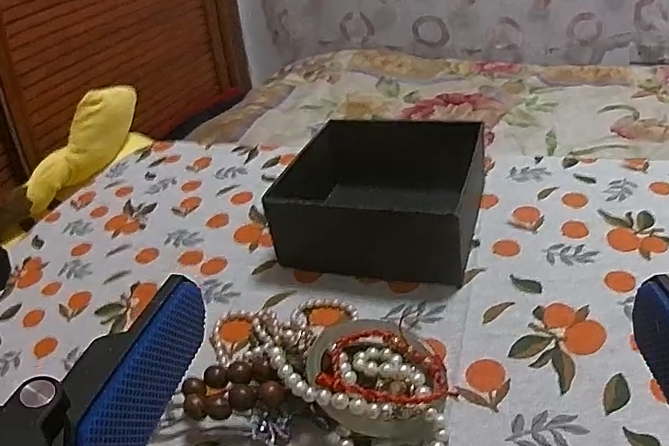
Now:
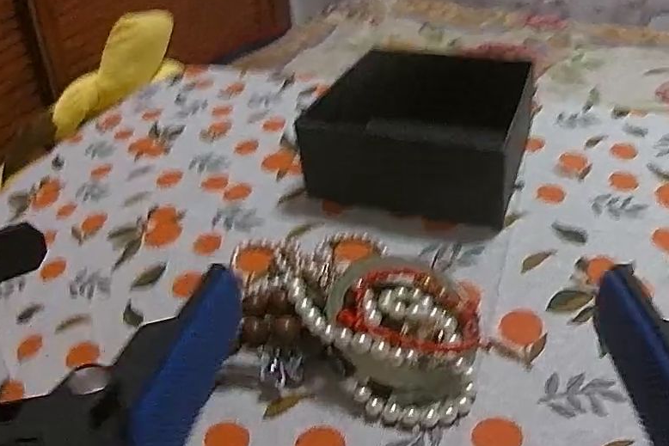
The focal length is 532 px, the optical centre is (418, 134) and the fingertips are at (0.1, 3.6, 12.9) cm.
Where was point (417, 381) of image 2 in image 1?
[393, 430]
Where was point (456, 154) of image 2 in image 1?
[414, 218]
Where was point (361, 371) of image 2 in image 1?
[342, 425]
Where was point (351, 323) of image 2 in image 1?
[329, 384]
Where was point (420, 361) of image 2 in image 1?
[394, 412]
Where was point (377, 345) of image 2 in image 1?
[355, 401]
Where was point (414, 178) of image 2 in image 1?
[377, 242]
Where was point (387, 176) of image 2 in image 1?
[351, 245]
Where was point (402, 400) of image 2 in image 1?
out of view
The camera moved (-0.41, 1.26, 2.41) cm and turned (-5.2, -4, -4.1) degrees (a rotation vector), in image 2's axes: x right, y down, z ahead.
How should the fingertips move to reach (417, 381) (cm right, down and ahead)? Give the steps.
In image 1: (393, 430)
Lens distortion: too large to triangulate
Depth ≈ 20.1 cm
Right of the camera ≈ 0.0 cm
Down from the camera ≈ 10.1 cm
From the fingertips = (right, down, depth) − fingertips = (0.0, 10.1, 20.1) − (0.1, 3.6, 12.9) = (-0.1, 6.5, 7.2) cm
Would the fingertips close on that exact spot? no
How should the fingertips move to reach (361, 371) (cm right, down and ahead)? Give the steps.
In image 1: (342, 425)
Lens distortion: too large to triangulate
Depth ≈ 20.7 cm
Right of the camera ≈ -2.4 cm
Down from the camera ≈ 10.0 cm
From the fingertips = (right, down, depth) − fingertips = (-2.4, 10.0, 20.7) − (0.1, 3.6, 12.9) = (-2.5, 6.4, 7.8) cm
Would the fingertips close on that exact spot? no
